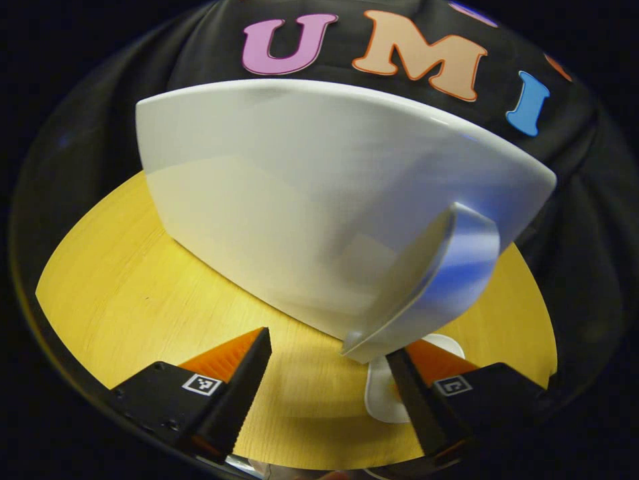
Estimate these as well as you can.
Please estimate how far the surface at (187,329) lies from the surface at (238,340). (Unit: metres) 0.144
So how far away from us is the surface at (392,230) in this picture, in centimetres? 9.1
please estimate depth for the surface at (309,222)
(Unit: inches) 4.5
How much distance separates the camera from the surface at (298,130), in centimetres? 7.9
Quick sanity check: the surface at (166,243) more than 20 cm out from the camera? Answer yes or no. yes
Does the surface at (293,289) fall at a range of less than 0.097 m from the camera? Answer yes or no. no
